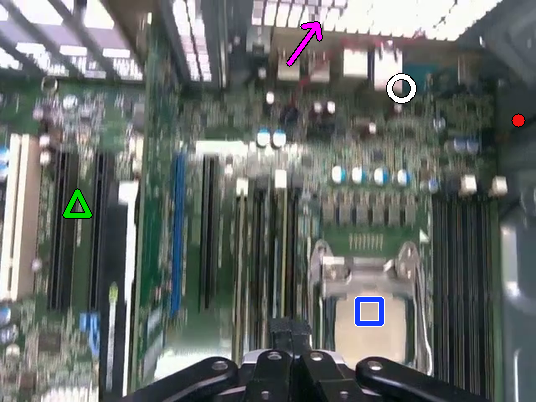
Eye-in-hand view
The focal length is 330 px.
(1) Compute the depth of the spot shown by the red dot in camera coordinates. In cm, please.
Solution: About 20.0 centimetres.
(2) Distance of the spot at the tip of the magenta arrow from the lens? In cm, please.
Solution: About 16.7 centimetres.
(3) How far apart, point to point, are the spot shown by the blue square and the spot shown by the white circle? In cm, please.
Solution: About 12.9 centimetres.
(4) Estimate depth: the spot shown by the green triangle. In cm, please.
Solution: About 18.9 centimetres.
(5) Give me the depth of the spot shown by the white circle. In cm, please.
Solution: About 18.3 centimetres.
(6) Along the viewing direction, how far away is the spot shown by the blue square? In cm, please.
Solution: About 19.5 centimetres.
